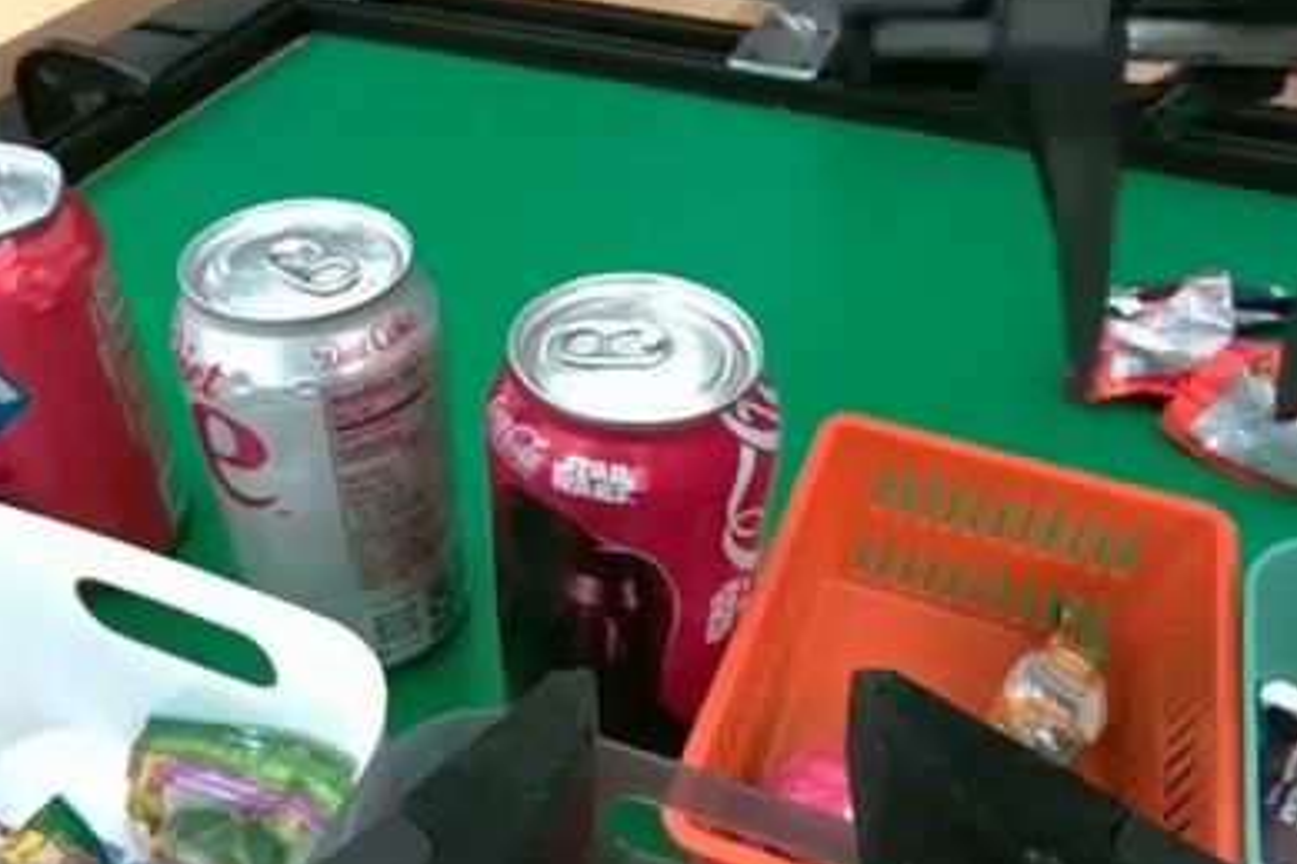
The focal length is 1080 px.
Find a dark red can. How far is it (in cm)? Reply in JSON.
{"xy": [631, 401], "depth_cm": 21.7}
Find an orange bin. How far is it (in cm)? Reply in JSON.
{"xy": [951, 538], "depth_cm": 32.5}
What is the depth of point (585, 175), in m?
0.546
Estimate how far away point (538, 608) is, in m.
0.252
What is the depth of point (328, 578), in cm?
28.3
